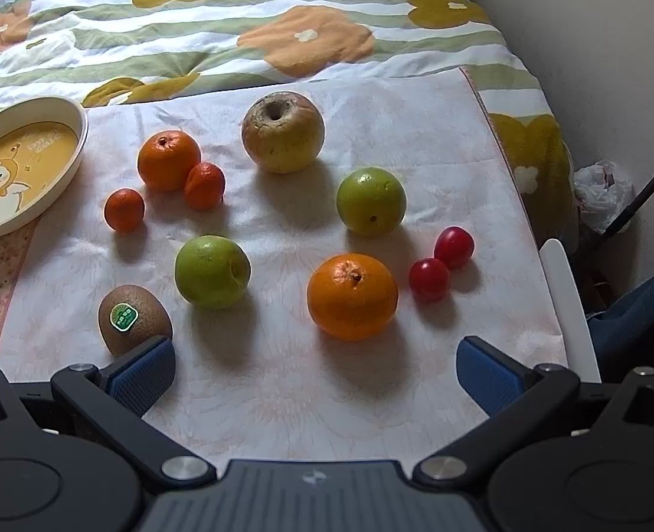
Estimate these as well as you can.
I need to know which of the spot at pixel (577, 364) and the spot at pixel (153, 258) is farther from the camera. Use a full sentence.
Between the spot at pixel (577, 364) and the spot at pixel (153, 258), the object deeper in the scene is the spot at pixel (153, 258).
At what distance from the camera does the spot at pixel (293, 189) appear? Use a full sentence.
The spot at pixel (293, 189) lies at roughly 38.2 cm from the camera.
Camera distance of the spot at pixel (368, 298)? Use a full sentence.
Along the camera's viewing axis, the spot at pixel (368, 298) is 28.1 cm out.
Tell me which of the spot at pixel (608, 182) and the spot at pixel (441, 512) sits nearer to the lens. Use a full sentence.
Of the spot at pixel (608, 182) and the spot at pixel (441, 512), nearest the camera position is the spot at pixel (441, 512).
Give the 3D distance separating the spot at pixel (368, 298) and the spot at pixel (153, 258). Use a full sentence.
The estimated distance from the spot at pixel (153, 258) to the spot at pixel (368, 298) is 17.9 cm.
